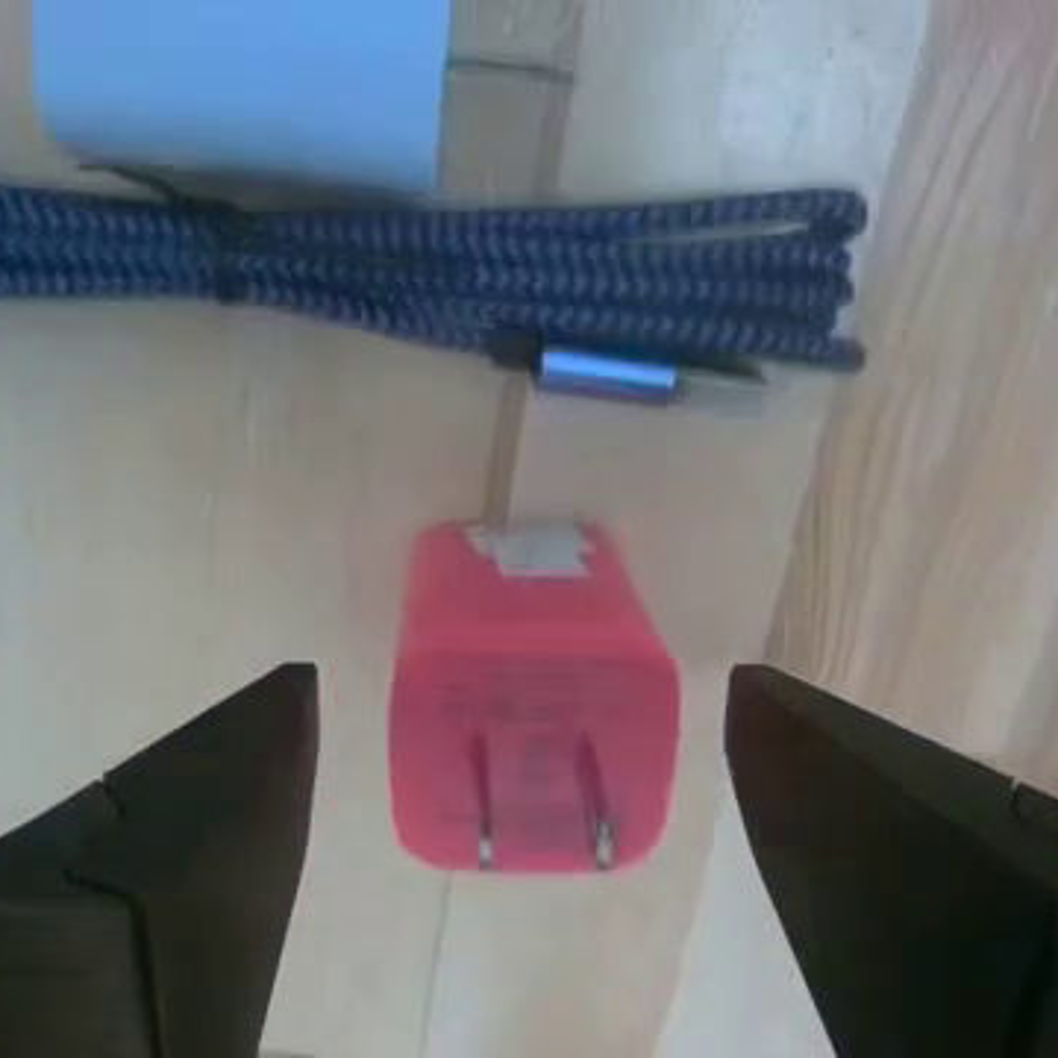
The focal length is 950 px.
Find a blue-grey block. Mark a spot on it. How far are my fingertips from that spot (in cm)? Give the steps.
Where the fingertips would meet: pixel (526, 697), depth ≈ 10.9 cm
Blue-grey block: pixel (251, 83), depth ≈ 10.0 cm
Forward = object depth - fingertip depth = 10.0 - 10.9 = -0.9 cm
Right of the fingertips ≈ -3.0 cm
Down from the fingertips ≈ -6.6 cm
Straight-line distance = √(forward² + right² + down²) = √((-0.9)² + (-3.0)² + (-6.6)²) = 7.3 cm
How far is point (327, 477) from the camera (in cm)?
14.2
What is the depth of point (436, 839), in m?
0.115
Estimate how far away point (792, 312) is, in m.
0.114
